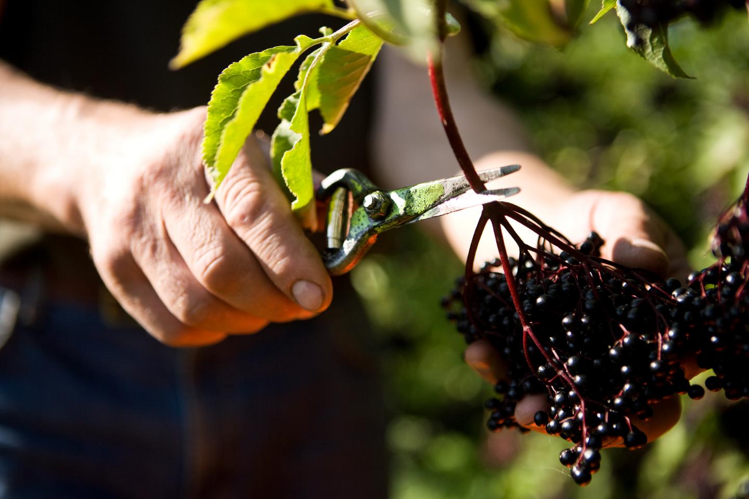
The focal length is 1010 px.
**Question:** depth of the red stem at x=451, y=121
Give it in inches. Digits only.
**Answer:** 18.5

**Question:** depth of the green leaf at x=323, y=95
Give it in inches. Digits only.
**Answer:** 20.1

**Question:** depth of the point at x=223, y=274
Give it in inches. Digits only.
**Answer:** 22.9

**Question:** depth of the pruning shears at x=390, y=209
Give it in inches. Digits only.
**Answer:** 21.7

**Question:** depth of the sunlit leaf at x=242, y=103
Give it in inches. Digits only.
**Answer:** 17.5

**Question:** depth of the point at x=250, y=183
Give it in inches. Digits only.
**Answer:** 22.7

